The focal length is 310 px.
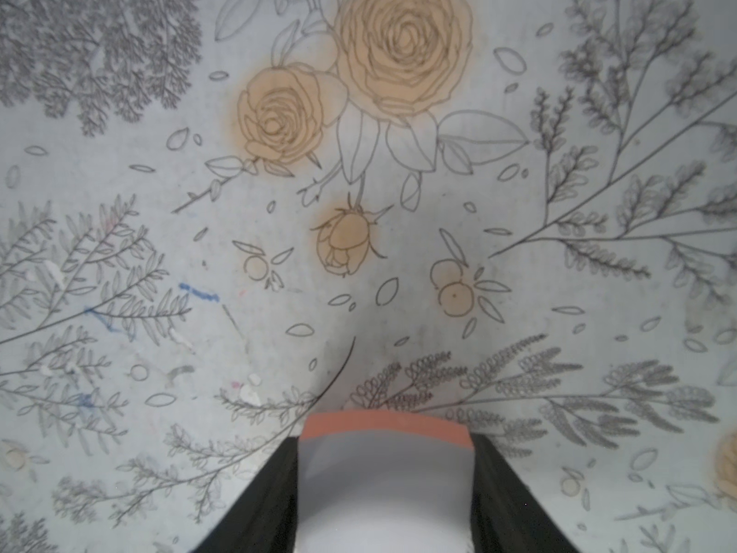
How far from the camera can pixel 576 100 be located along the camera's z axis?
85 mm

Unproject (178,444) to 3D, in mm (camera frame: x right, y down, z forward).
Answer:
(-67, 55, 114)

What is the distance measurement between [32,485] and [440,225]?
17.6 cm

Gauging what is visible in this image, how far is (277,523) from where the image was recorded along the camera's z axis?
0.073 m

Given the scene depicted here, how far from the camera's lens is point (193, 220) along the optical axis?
10.4cm

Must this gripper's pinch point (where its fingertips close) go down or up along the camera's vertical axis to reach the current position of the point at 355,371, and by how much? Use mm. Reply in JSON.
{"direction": "up", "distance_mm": 22}

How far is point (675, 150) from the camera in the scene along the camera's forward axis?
0.083 m

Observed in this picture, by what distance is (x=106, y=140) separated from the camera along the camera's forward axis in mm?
105

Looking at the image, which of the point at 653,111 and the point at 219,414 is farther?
the point at 219,414

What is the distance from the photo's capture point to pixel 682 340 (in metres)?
0.088

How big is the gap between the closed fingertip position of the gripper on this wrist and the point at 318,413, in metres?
0.026

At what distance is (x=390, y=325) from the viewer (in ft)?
0.325

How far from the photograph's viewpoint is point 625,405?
9.2 cm

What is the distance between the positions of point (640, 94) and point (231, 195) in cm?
12.4

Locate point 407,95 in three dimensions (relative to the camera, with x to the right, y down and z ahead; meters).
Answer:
(0.012, -0.050, 0.091)

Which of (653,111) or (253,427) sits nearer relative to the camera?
(653,111)

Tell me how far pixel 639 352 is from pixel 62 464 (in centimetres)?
20.3

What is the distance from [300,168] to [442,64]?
0.167 ft

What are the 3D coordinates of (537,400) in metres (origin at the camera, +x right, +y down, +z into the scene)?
(0.054, 0.036, 0.095)

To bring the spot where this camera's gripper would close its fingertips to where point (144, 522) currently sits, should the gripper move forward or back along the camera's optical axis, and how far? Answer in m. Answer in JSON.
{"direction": "forward", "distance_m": 0.025}

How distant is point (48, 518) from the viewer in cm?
12.5

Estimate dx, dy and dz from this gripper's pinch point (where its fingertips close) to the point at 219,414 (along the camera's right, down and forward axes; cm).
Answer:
(-5.7, -0.6, 1.5)

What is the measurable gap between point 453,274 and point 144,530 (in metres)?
0.143
